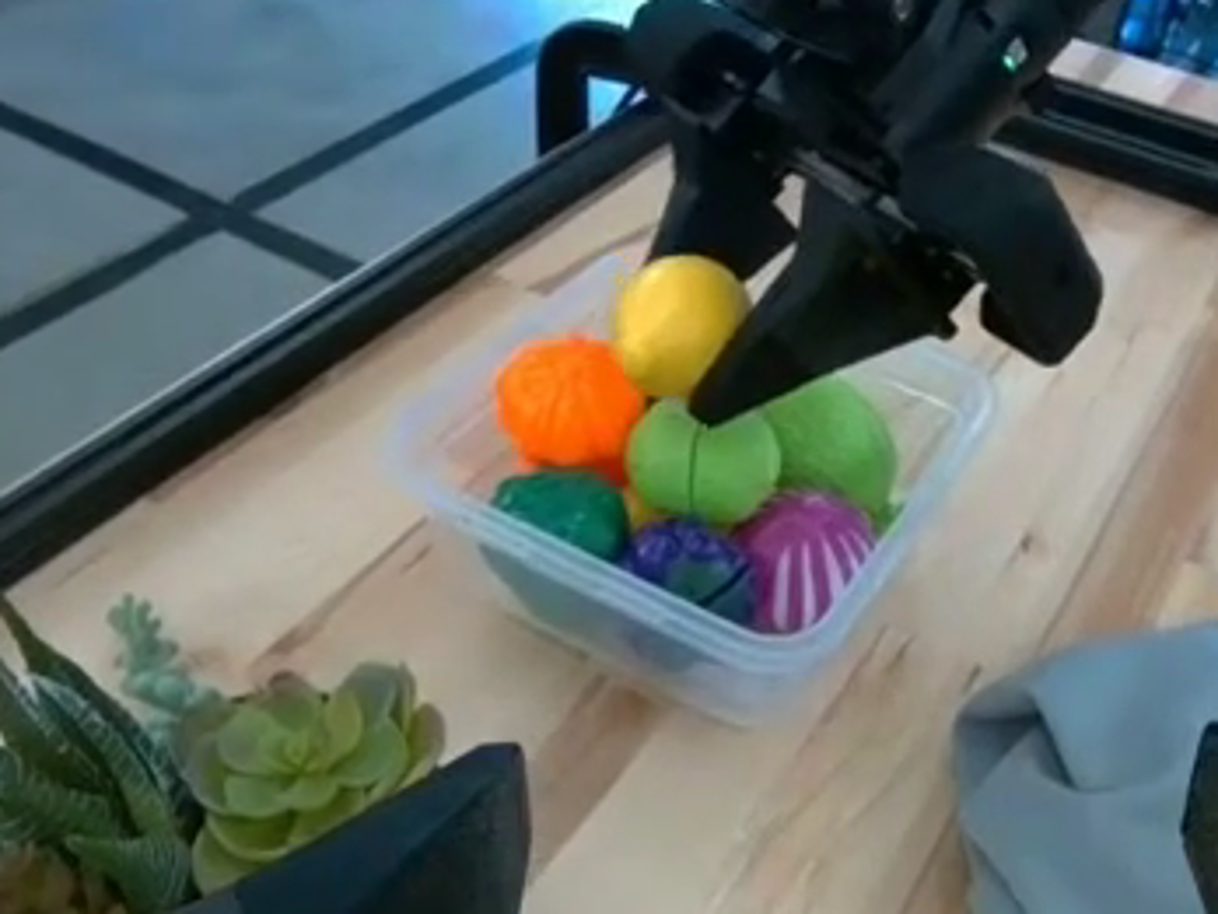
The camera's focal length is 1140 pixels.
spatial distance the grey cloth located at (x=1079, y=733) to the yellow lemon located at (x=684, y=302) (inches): 7
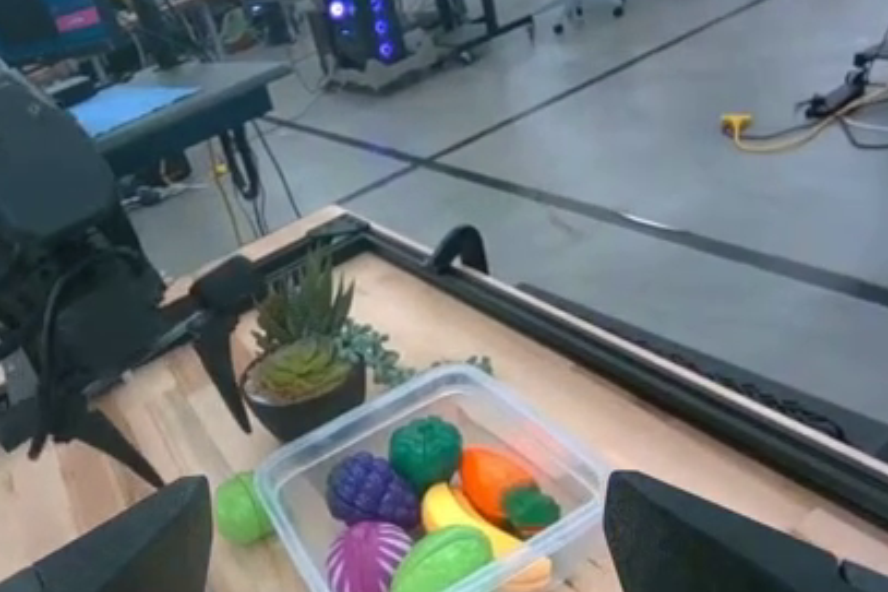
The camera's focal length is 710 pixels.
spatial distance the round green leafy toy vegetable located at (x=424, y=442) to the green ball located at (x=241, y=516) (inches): 5
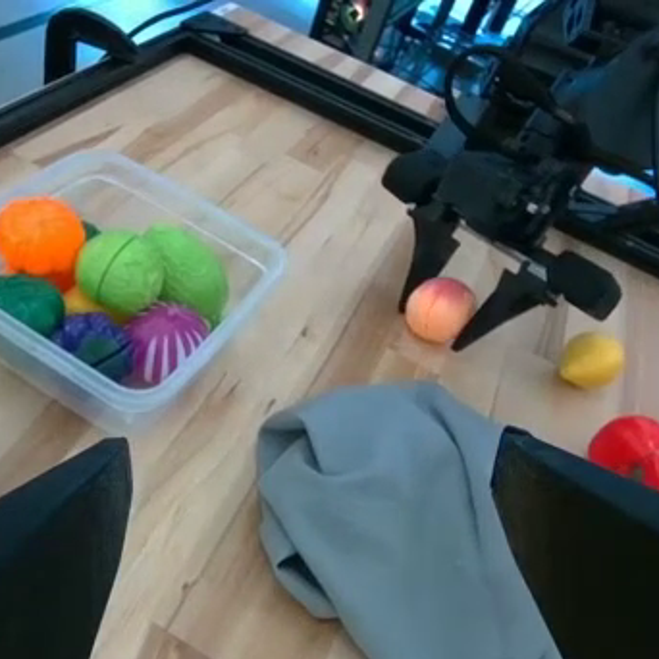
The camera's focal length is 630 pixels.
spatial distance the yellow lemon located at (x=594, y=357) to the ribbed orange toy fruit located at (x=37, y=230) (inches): 16
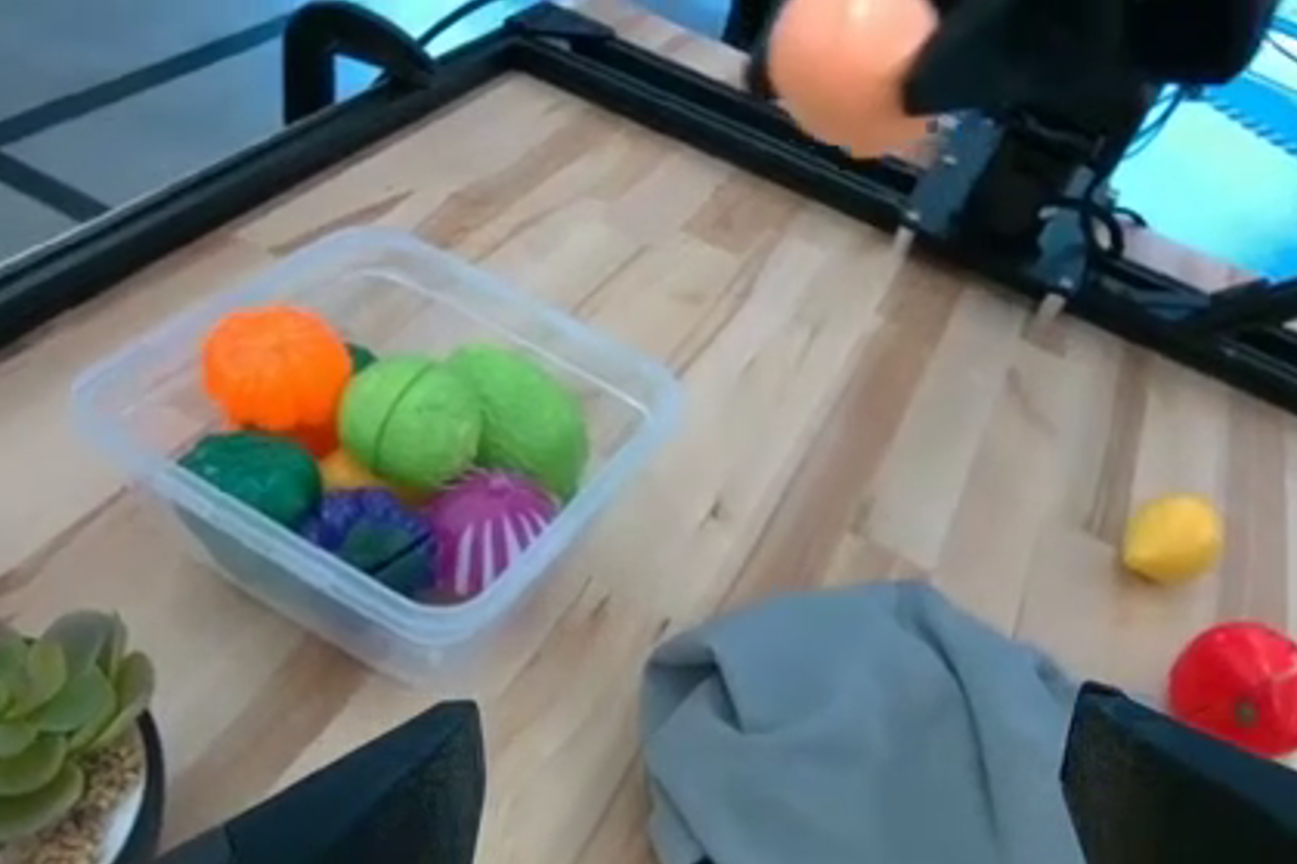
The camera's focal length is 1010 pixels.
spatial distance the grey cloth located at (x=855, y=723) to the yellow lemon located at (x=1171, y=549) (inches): 9
